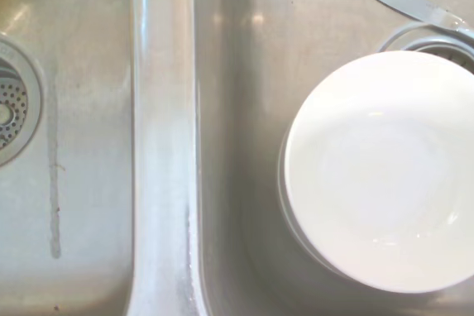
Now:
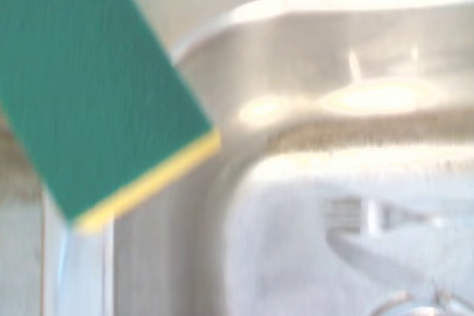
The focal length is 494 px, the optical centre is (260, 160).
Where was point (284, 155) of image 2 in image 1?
out of view
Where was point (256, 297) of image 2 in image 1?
[286, 24]
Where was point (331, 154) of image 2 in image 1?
out of view
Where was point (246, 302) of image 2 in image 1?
[277, 28]
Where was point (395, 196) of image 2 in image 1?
out of view
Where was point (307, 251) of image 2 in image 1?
out of view
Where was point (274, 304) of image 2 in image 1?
[302, 30]
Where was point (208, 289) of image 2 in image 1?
[243, 17]
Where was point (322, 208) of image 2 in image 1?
out of view
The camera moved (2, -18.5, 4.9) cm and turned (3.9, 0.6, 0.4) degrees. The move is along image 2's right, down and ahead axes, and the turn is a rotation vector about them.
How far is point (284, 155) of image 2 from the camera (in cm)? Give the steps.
Same point in image 1: out of view, so can't triangulate
Depth by eye ≈ 38.4 cm
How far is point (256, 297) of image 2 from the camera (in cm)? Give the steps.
Same point in image 1: (286, 24)
Lens distortion: small
With the camera's turn undone = (286, 24) rotated by (-3.9, -0.6, -0.4) degrees = (280, 59)
Parallax in y = 59 - 297 = -238 px
Pixels from centre = 59 - 160 = -101 px
Depth = (focal length · move down - pixels from centre · move ahead) / parallax = (494 · (-18.5) - (-101) · 4.9) / (-238) = (-9139 - (-494.9)) / (-238) = -8644.1 / (-238) = 36.3 cm
